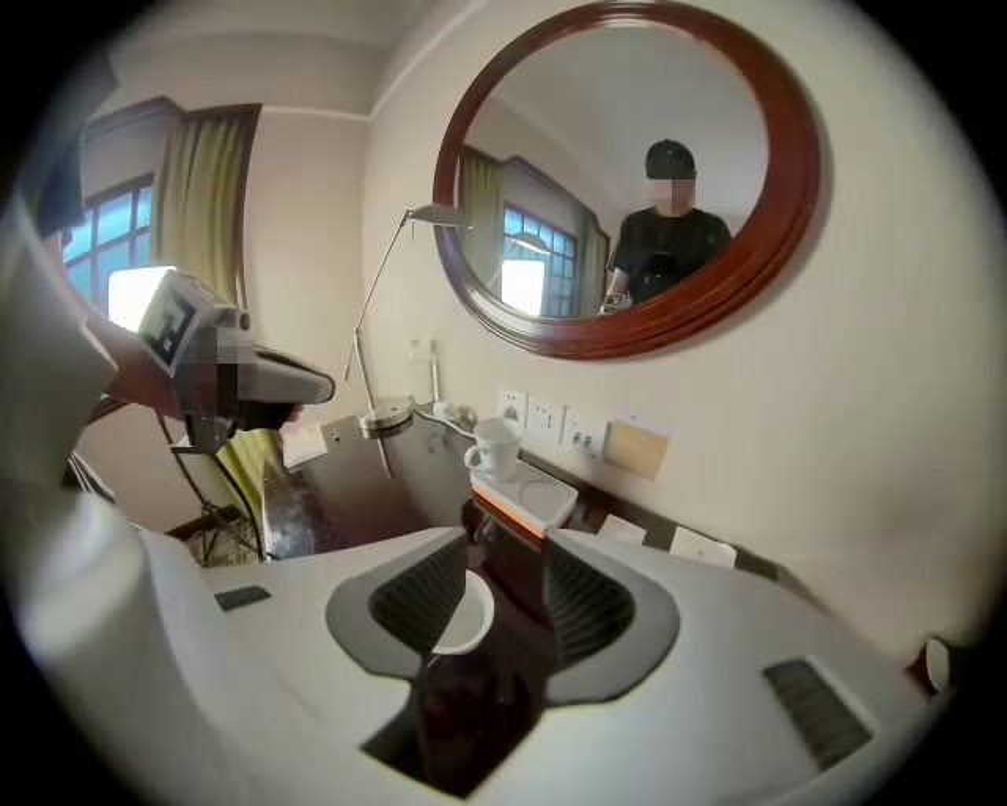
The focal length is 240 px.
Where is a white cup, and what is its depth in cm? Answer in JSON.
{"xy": [494, 452], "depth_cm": 37.5}
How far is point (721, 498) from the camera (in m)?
0.30
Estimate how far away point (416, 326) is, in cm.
79.3
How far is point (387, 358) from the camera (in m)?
1.05
